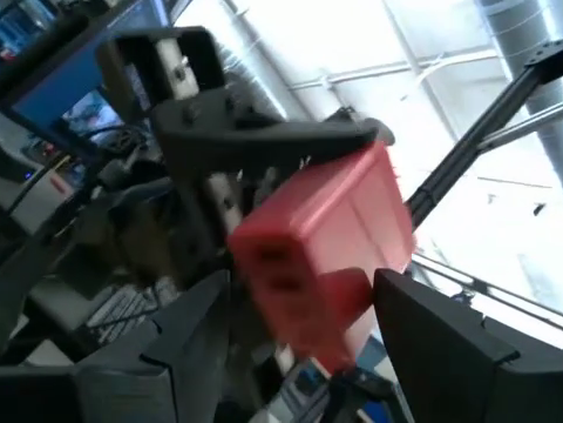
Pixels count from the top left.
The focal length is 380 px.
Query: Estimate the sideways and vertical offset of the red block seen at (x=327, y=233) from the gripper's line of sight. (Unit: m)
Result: Right: 0.007 metres, up: 0.016 metres.
